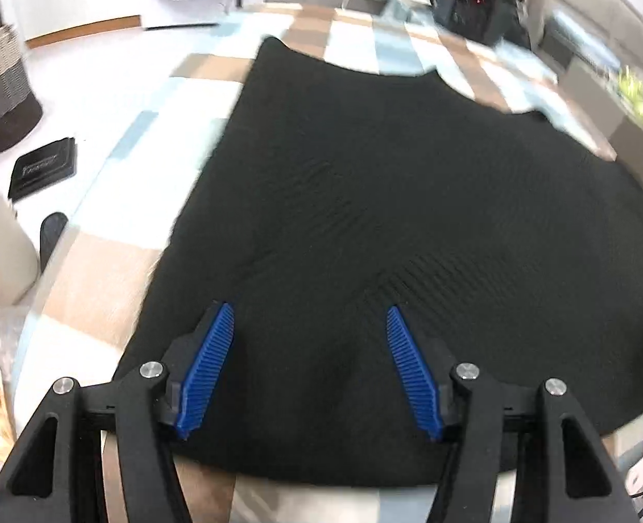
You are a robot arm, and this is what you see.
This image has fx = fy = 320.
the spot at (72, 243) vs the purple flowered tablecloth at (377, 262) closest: no purple flowered tablecloth in view
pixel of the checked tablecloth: (360, 34)
